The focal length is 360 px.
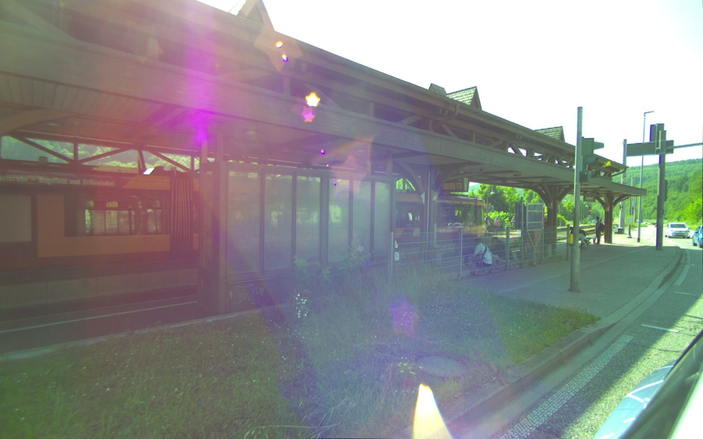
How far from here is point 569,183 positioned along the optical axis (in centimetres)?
1679

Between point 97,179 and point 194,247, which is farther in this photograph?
point 194,247

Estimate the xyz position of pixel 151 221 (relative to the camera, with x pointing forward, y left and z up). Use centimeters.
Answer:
(1304, 700, -20)

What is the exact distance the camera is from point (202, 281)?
11452 mm

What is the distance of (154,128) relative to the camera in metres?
5.90

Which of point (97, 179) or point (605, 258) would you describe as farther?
point (605, 258)

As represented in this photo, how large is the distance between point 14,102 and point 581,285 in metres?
10.9

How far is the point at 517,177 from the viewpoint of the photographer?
45.4ft

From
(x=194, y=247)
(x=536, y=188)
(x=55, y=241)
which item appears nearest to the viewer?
(x=55, y=241)

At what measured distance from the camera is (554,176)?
13.5 m

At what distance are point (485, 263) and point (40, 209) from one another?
13.0 m

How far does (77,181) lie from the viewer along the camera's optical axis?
37.6 ft

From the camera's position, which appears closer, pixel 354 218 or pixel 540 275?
pixel 354 218

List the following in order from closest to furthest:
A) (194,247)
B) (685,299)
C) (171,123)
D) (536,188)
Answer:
(171,123)
(685,299)
(194,247)
(536,188)

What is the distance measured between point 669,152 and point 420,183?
1703cm

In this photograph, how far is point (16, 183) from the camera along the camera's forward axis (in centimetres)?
1054

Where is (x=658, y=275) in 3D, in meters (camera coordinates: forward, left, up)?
(9.42, -8.08, -1.49)

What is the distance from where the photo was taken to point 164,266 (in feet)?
36.5

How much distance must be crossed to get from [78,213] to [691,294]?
1595cm

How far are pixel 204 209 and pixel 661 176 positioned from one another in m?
23.1

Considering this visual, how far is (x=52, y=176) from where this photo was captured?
36.3 feet

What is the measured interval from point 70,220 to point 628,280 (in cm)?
1579

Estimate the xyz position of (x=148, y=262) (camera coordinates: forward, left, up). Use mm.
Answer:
(11862, 6478, -1475)
